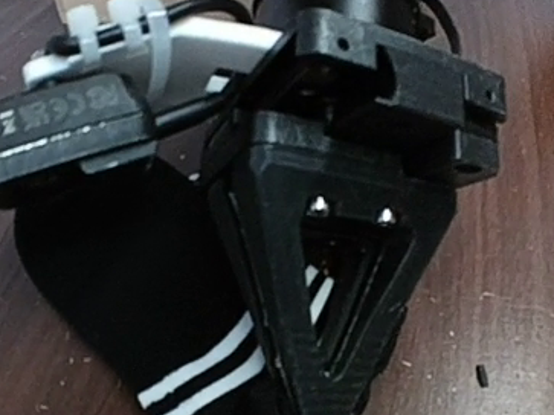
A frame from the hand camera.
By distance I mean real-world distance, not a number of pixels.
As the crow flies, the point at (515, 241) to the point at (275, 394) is 125 mm.
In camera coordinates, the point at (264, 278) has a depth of 137 mm.
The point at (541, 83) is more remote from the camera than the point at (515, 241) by 85 mm.
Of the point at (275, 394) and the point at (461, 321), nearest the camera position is the point at (275, 394).
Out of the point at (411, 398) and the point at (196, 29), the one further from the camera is the point at (411, 398).
